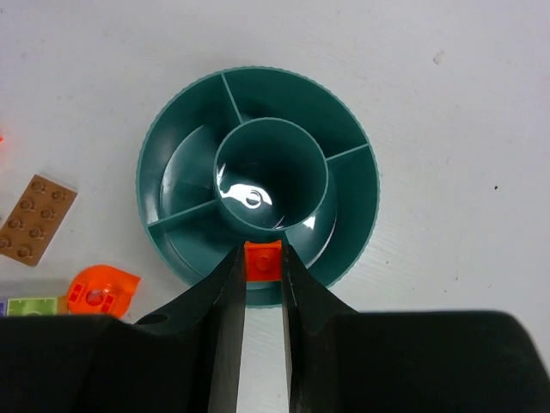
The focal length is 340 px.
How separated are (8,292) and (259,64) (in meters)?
0.279

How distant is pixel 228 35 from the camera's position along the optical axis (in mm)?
313

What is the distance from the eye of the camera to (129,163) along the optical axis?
0.927 ft

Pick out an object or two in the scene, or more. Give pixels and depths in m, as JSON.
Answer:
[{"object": "central cup", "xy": [284, 163], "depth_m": 0.238}, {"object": "held orange brick", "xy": [263, 263], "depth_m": 0.138}]

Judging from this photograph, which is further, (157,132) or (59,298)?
(59,298)

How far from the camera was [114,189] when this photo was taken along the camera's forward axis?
0.912ft

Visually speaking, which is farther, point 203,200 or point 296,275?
point 203,200

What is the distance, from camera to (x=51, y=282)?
0.261m

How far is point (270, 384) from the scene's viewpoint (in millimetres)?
282

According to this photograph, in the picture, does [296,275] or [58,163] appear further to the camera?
[58,163]

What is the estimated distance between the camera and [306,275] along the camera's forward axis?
10.6cm

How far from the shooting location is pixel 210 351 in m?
0.081

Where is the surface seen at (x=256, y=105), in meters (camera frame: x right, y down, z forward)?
(-0.015, -0.075, 0.246)

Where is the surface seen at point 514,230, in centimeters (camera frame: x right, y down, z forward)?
(24.5, 2.2, 34.6)

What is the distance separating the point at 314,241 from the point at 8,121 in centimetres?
26.4

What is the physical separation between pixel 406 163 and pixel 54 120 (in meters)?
0.315

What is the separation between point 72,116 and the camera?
10.97 inches

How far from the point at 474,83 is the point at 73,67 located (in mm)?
391
